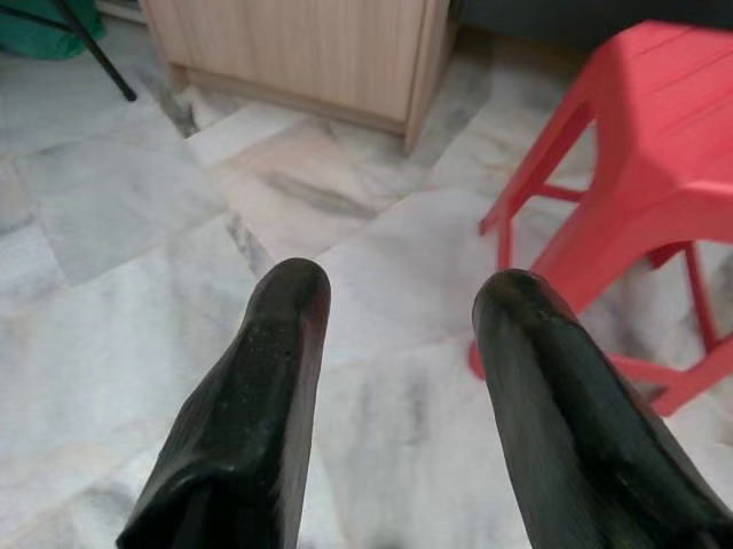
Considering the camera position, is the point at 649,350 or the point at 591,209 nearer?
the point at 591,209

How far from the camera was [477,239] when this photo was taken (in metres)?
0.903

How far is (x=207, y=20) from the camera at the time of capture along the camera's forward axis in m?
0.882

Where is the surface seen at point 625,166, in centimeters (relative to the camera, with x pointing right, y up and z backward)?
(23.4, 9.8, -42.6)

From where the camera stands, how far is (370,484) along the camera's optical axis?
669 mm

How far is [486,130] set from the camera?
106.6 centimetres

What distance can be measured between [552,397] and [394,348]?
725 millimetres

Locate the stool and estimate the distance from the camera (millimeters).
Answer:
[643,172], 417 millimeters

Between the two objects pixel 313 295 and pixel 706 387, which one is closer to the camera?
pixel 313 295

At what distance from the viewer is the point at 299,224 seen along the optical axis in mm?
900

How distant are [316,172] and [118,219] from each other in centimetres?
39.7

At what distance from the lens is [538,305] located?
82mm

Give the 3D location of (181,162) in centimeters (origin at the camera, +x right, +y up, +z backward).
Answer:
(-39.7, 22.9, -96.5)

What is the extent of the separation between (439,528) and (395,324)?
0.317m

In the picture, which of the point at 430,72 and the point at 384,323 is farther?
the point at 430,72

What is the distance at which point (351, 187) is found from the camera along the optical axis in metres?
0.953

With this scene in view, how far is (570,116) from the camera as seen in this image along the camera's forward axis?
606 millimetres

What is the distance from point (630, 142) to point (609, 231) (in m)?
0.085
